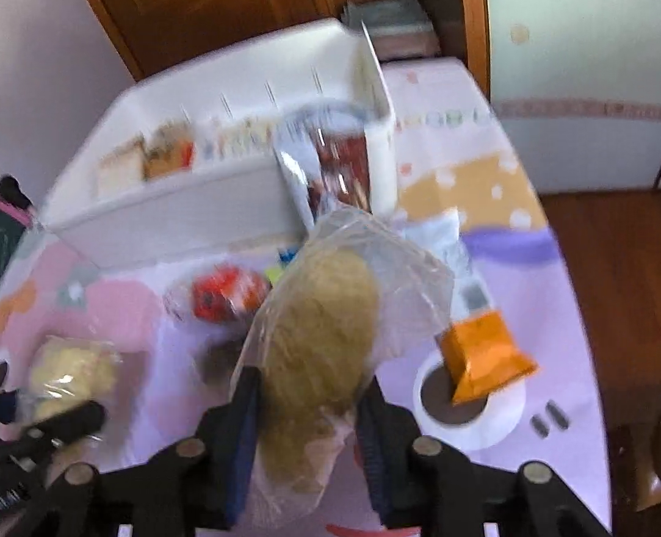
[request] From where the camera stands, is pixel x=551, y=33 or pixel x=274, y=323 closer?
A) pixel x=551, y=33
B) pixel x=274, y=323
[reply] B
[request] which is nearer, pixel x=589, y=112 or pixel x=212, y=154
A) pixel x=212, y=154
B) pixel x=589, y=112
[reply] A
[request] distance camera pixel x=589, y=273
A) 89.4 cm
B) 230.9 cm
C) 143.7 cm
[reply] A
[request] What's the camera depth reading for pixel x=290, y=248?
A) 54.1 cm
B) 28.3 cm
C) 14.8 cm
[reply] B
